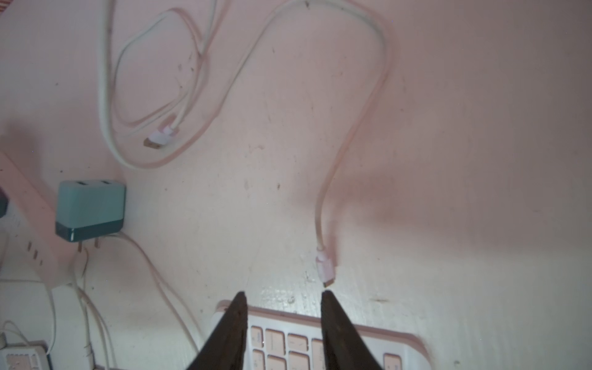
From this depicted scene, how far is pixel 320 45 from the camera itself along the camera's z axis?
0.132m

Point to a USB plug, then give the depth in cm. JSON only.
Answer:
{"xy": [156, 141], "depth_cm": 17.8}

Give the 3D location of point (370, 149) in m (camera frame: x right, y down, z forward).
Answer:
(0.051, -0.020, 0.125)

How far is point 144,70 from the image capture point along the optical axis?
18.8cm

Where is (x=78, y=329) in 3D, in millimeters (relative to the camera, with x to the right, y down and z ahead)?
(-248, 161, 246)

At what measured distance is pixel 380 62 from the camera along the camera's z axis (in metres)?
0.121

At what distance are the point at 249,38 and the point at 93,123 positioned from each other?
19.2 cm

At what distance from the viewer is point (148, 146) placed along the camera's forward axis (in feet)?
0.605

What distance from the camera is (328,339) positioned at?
0.267ft

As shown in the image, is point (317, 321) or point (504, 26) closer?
point (504, 26)

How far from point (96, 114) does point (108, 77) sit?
40mm

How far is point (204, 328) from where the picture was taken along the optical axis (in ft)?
0.583

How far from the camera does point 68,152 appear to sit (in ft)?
0.772

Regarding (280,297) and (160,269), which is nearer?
(280,297)

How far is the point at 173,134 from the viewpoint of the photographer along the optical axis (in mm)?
177

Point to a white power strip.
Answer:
(28, 224)

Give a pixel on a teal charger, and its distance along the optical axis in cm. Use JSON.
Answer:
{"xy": [89, 208], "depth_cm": 17.8}

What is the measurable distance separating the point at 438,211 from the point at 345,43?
107 millimetres

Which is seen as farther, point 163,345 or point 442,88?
point 163,345

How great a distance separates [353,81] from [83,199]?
227 millimetres
